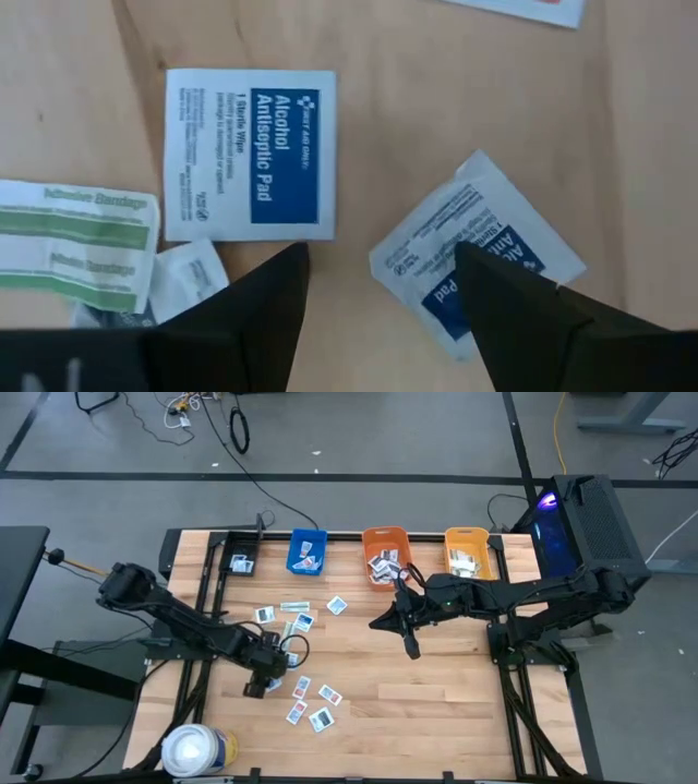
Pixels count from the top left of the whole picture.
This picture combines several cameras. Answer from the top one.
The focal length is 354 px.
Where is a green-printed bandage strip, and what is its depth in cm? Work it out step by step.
Position in the image: (75, 235)
Opposite edges: (70, 296), (81, 185)
Apparent span = √((81 − 70)² + (296 − 185)²) = 112 px
Real span ≈ 3.5 cm
Distance = focal length × real span / apparent span = 354 × 3.5 / 112 = 11.1 cm
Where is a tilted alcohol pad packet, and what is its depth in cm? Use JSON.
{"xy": [441, 242], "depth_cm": 10.8}
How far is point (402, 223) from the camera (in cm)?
10.7
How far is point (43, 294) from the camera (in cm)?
10.8
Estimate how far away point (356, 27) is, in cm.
10.0
